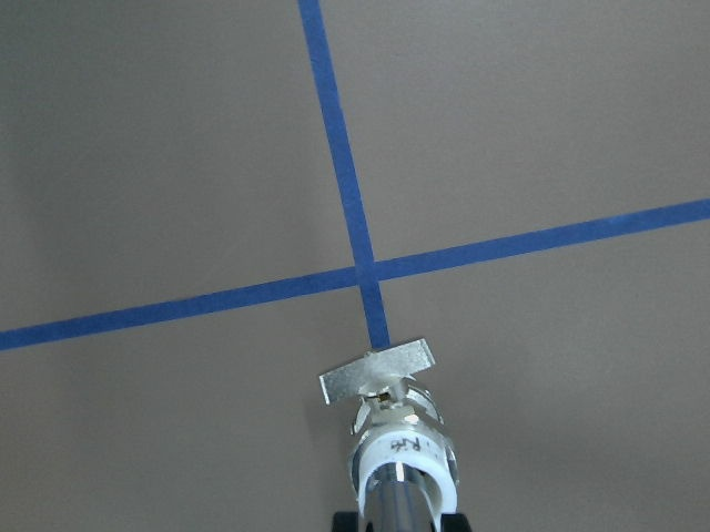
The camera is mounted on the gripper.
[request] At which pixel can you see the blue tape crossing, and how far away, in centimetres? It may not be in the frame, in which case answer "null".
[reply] <364, 272>, 25.9 cm
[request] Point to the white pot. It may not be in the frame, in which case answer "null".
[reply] null
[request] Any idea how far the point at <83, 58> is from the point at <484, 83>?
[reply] ~19.7 cm
